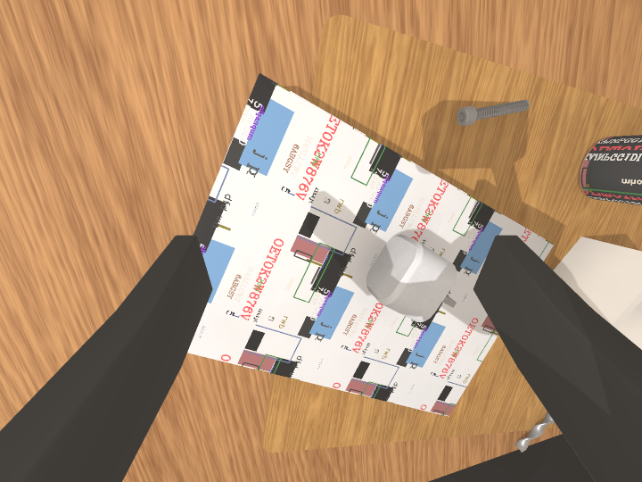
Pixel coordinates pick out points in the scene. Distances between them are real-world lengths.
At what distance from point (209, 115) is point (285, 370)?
0.564 feet

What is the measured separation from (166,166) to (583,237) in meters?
0.355

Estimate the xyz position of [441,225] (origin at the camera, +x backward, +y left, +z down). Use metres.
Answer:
(-0.202, -0.081, -0.010)

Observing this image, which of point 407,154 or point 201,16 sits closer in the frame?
point 201,16

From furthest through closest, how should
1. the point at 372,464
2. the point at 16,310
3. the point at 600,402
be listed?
the point at 372,464 → the point at 16,310 → the point at 600,402

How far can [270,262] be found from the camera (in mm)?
181

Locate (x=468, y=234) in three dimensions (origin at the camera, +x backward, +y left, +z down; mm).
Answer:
(-209, -102, -5)

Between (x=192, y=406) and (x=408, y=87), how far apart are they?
287 millimetres

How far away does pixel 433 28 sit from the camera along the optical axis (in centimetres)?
20.1

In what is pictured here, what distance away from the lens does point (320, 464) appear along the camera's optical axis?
0.284 meters

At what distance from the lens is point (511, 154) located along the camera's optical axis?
24.1 centimetres

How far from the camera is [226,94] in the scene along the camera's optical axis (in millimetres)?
184

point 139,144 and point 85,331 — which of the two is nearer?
point 139,144

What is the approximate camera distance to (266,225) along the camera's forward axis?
0.174 metres

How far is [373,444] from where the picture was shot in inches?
11.54

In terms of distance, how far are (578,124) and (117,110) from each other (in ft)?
1.109

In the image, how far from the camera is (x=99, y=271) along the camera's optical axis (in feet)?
0.638
